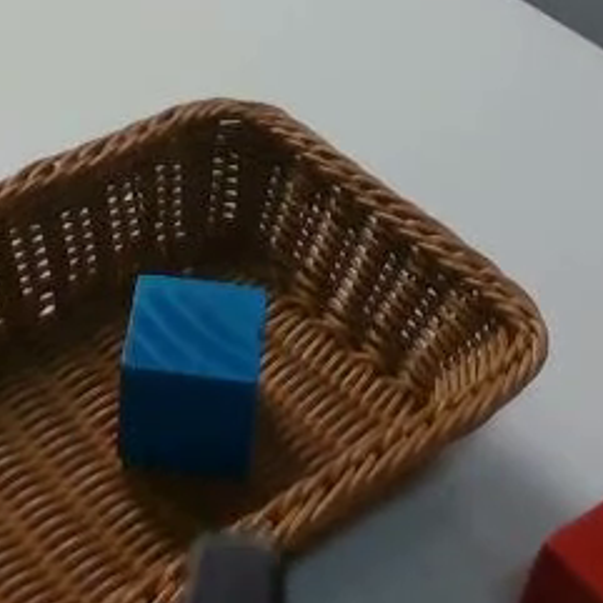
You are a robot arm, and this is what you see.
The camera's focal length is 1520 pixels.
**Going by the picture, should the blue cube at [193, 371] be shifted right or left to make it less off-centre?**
right

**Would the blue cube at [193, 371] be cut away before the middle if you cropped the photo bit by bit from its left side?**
yes

